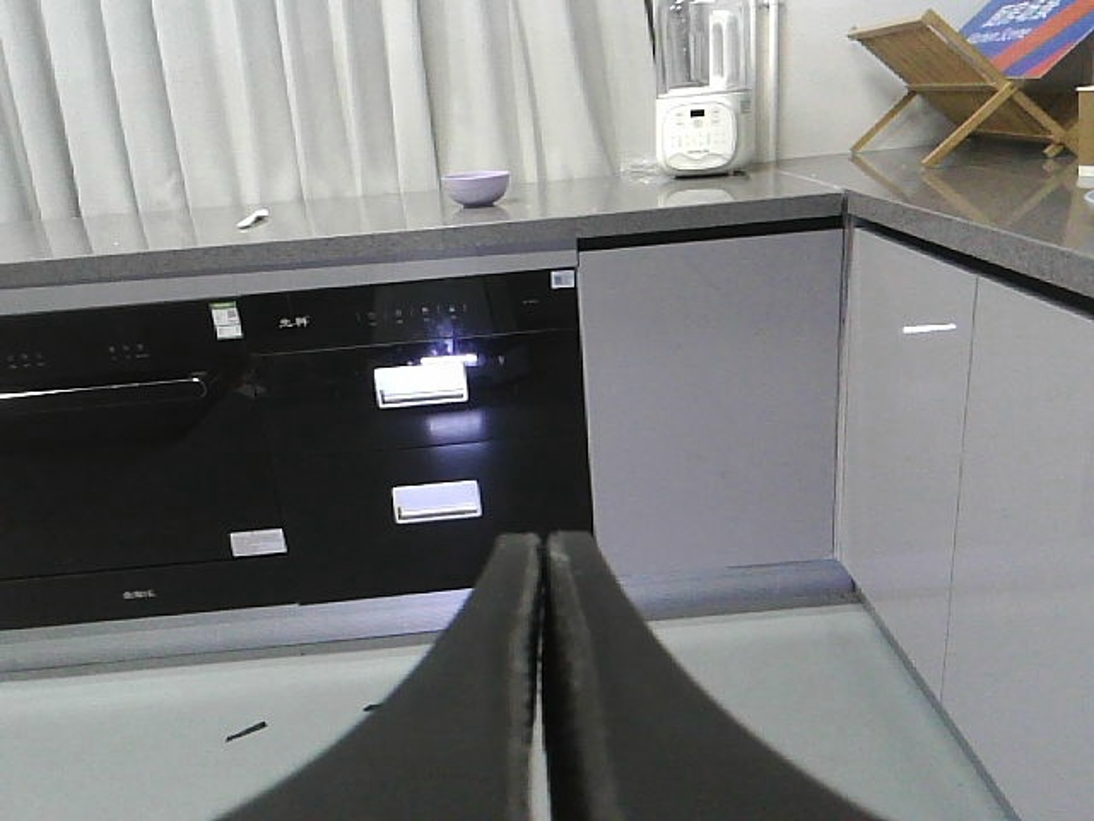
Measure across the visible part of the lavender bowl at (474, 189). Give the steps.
Actual size ~ 11.8 cm
Edge pixels: (443, 189), (505, 189)
Size in pixels = 505 - 443 = 62 px
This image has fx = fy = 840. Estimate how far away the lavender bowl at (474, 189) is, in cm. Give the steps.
Distance from the camera = focal length * actual size / size in pixels = 840 * 11.8 / 62 = 159.9 cm
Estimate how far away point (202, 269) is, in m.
1.44
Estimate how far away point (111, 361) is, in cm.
148.9
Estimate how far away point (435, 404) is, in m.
1.54
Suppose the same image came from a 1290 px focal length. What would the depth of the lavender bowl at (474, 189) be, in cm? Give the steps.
Distance from the camera = focal length * actual size / size in pixels = 1290 * 11.8 / 62 = 245.5 cm
